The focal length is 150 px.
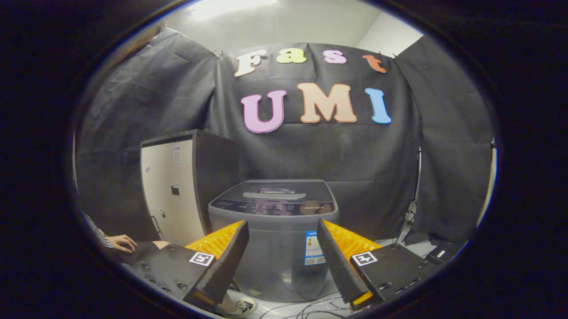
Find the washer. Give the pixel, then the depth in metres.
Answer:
[272,231], 0.326 metres

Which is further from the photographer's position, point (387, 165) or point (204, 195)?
point (387, 165)

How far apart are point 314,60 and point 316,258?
121.2 centimetres

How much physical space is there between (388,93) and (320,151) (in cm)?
70.8

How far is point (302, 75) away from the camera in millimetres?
756

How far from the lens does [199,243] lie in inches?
3.32

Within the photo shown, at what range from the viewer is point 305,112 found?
75.1cm

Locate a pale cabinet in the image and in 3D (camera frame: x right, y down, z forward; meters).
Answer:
[171,190], at (-0.402, 0.101, 0.380)

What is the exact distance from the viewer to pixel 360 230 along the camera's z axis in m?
0.777

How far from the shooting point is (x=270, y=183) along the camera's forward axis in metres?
0.621

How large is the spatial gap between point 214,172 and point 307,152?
0.501 meters

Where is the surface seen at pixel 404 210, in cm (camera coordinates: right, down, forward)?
(82.9, 36.7, 73.7)

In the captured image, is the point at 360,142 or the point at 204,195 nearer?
the point at 204,195

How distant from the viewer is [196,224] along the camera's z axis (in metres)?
0.376

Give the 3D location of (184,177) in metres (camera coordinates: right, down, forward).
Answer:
(-0.320, 0.043, 0.369)

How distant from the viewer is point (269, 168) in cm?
83.4

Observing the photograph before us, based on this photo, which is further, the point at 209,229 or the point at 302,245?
the point at 209,229

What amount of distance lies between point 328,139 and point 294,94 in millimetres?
361

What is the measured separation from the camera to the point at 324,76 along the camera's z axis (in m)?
0.738
